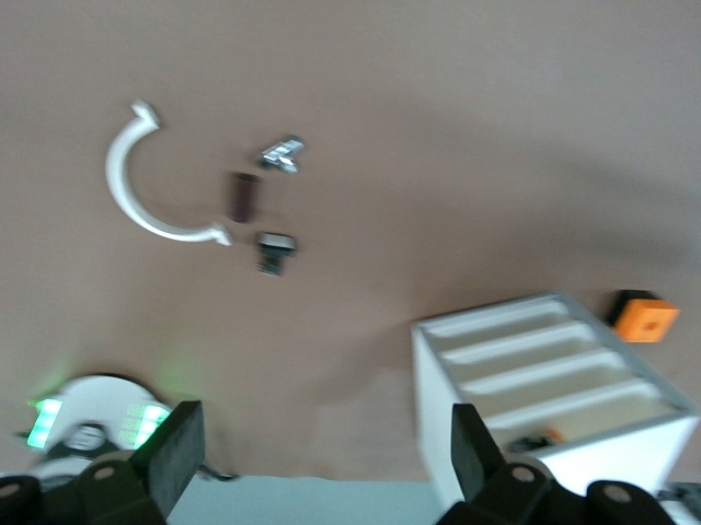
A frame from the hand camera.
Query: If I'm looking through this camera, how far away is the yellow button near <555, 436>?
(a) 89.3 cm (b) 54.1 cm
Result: (b) 54.1 cm
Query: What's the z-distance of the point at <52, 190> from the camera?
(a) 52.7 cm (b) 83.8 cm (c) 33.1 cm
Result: (a) 52.7 cm
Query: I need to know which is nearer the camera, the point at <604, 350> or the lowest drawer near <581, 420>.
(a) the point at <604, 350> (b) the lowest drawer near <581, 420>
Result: (b) the lowest drawer near <581, 420>
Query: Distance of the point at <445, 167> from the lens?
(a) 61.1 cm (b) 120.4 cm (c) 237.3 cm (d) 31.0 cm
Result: (a) 61.1 cm
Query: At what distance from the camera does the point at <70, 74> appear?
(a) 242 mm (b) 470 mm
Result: (b) 470 mm
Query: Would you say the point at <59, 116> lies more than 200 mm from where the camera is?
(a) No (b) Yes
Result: (b) Yes
